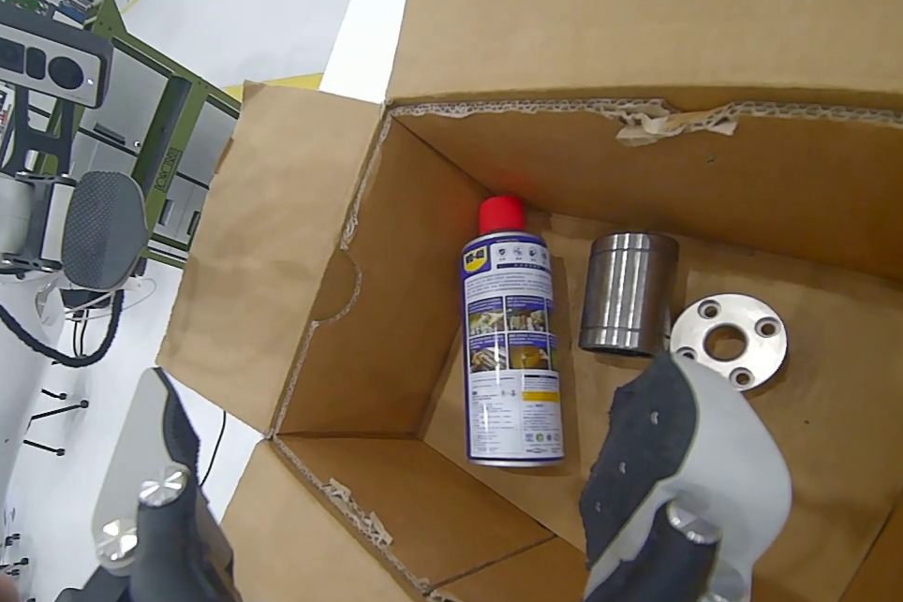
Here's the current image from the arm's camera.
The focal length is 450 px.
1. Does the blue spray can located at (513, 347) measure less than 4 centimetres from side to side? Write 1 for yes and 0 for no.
0
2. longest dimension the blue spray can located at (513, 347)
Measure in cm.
Approx. 18.9 centimetres.
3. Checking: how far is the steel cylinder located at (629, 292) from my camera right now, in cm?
Approx. 26.3 centimetres.
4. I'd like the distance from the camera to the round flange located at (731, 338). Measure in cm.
Approx. 25.7 centimetres.
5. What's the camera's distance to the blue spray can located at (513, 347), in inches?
Approx. 11.4 inches.
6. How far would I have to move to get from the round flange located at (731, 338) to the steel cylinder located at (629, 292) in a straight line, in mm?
Approx. 68 millimetres.
